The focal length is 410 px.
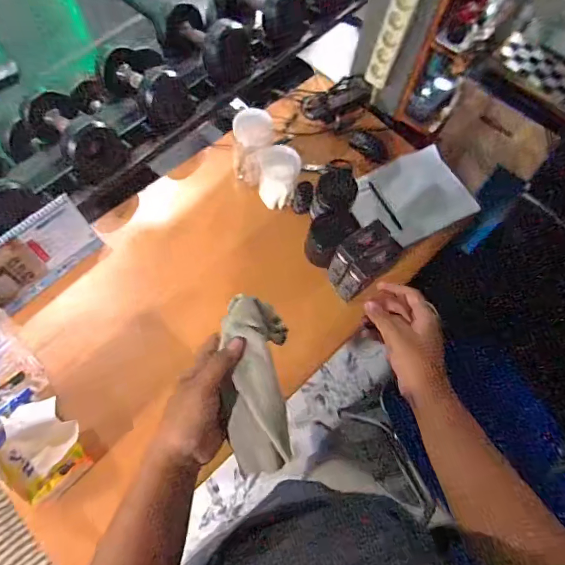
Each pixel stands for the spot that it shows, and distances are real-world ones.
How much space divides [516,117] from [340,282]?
1355 mm

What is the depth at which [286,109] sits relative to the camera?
47.35 inches

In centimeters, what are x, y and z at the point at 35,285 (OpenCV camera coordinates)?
(-54.2, 0.7, 87.6)

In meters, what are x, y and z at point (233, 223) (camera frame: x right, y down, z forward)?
(-0.136, -0.160, 1.109)

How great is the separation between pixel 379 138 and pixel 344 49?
1.361 m

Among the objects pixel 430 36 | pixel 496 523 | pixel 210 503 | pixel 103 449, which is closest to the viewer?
pixel 496 523

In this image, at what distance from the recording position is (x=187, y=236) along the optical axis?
108.7cm

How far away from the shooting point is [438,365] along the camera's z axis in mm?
501

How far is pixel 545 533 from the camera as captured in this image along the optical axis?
40.7 centimetres

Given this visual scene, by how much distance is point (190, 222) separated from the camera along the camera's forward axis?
1.099 meters

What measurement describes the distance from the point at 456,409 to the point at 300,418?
4.138ft

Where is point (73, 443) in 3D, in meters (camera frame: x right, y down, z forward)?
(-0.371, 0.285, 0.710)

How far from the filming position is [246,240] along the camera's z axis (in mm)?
1095

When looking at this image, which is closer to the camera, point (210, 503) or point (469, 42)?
point (469, 42)

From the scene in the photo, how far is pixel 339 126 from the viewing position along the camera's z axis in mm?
1177

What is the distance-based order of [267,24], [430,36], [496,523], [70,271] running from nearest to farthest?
[496,523] → [70,271] → [430,36] → [267,24]

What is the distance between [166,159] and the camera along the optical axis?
106.1cm

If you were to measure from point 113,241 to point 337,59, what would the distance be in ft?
6.166

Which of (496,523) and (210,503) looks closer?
(496,523)

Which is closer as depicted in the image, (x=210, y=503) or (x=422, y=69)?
(x=422, y=69)

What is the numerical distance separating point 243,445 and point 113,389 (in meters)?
0.485

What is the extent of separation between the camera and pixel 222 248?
42.95 inches

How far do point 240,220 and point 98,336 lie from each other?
46.5 centimetres
